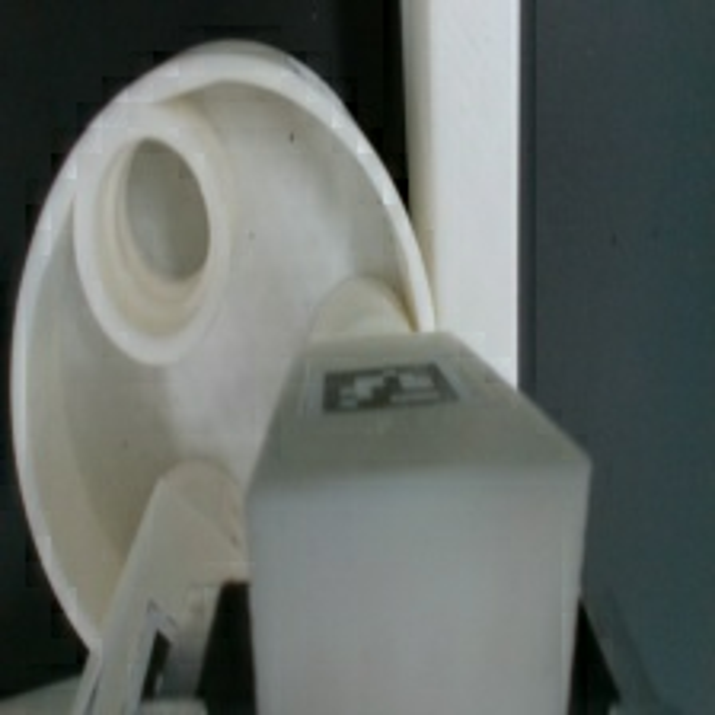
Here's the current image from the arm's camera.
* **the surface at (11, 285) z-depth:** 13.7 cm
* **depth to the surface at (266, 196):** 13.5 cm
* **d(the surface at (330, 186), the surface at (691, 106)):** 11.3 cm
